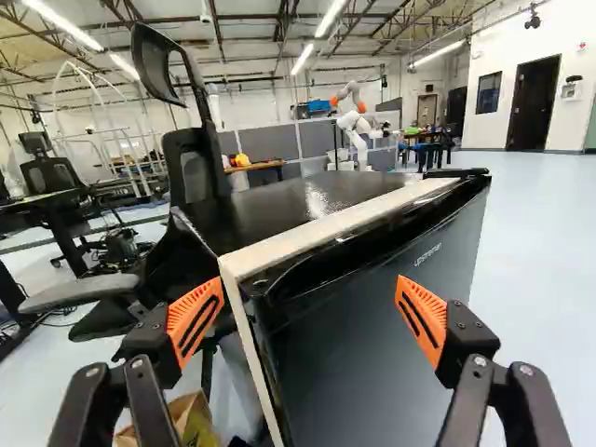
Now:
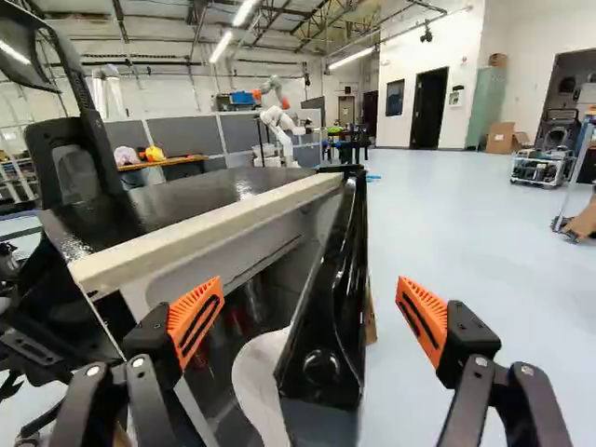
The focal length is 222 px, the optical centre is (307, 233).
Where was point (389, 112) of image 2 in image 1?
[481, 109]
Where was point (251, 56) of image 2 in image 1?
[330, 64]
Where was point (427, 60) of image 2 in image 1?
[532, 49]
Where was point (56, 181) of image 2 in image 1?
[182, 181]
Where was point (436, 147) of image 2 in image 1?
[542, 149]
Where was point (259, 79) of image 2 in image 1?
[335, 86]
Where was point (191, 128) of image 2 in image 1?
[273, 136]
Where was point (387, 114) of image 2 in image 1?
[478, 111]
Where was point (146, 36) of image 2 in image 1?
[239, 57]
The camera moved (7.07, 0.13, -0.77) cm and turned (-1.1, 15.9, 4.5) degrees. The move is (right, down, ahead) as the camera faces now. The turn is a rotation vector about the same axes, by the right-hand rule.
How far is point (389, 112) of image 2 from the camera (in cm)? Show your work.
Same point in image 1: (481, 109)
Lens distortion: small
Without the rotation = (481, 109) rotated by (1.1, -15.9, -4.5) degrees = (390, 113)
Parallax in x = 390 - 389 = 1 px, too small to triangulate
Depth by eye ≈ 713.3 cm
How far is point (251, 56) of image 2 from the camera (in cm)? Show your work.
Same point in image 1: (330, 64)
Lens distortion: small
Without the rotation = (330, 64) rotated by (1.1, -15.9, -4.5) degrees = (254, 55)
Parallax in x = 254 - 251 = 3 px, too small to triangulate
Depth by eye ≈ 641.5 cm
